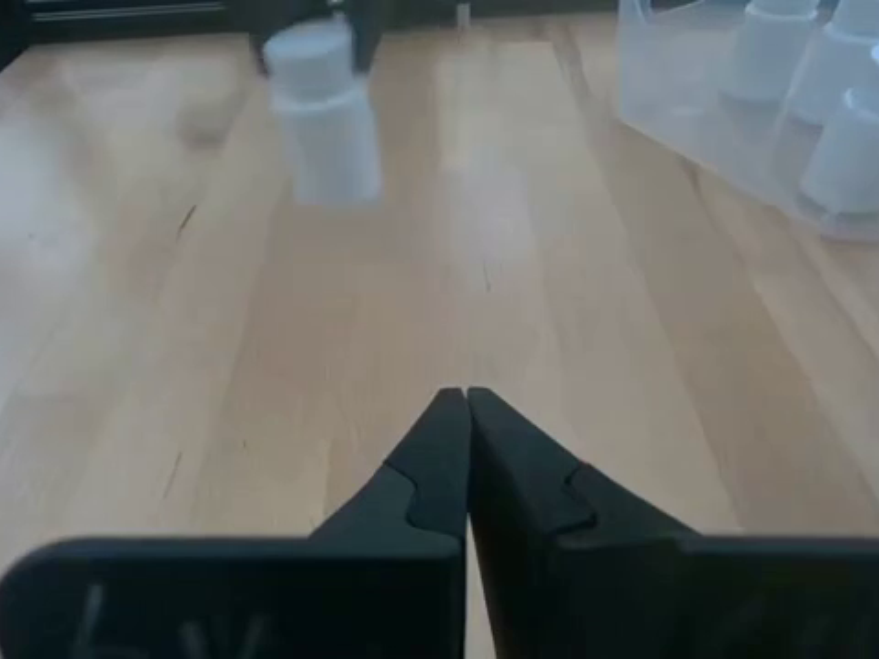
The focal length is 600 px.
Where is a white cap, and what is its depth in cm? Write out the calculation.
Pixel: (306, 48)
Edges: (267, 69), (352, 54)
Size in pixels = √((352 - 267)² + (69 - 54)²) = 86 px
Real size ≈ 3.5 cm
Distance from the camera = focal length × real size / size in pixels = 600 × 3.5 / 86 = 24.4 cm
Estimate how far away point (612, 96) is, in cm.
41.4
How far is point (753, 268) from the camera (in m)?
0.285
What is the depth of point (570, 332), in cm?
26.3
